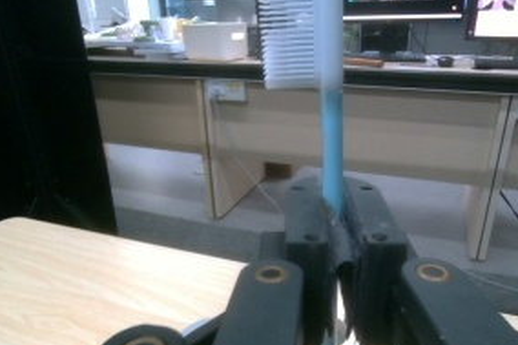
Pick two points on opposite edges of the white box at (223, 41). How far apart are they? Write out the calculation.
Actual span ≈ 26.1 cm
Edge pixels: (183, 41), (247, 41)
Span in the image = 247 - 183 = 64 px
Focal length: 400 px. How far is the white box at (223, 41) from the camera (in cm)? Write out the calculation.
Distance = focal length * actual span / span in the image = 400 * 26.1 / 64 = 163.1 cm
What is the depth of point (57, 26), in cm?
121.4
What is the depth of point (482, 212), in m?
1.51
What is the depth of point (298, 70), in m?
0.09
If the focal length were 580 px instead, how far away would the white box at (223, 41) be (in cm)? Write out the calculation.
Distance = focal length * actual span / span in the image = 580 * 26.1 / 64 = 236.5 cm
